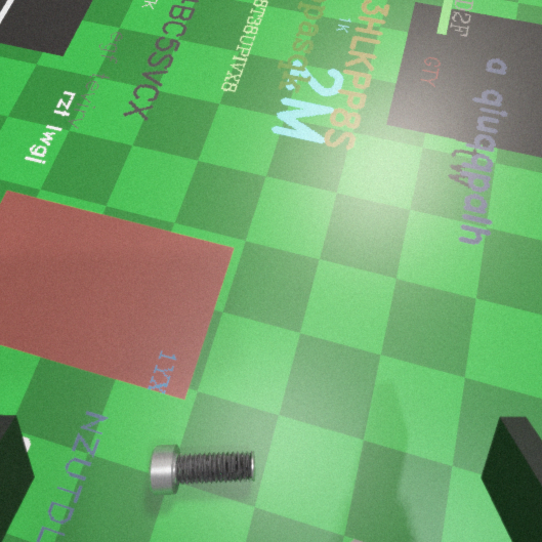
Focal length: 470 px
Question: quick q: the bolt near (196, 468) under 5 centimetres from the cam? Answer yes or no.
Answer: no

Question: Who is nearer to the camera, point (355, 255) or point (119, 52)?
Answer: point (355, 255)

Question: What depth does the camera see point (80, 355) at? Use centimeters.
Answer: 14.4

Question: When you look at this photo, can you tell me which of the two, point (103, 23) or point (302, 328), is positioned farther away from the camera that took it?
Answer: point (103, 23)

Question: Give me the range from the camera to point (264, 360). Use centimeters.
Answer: 14.2

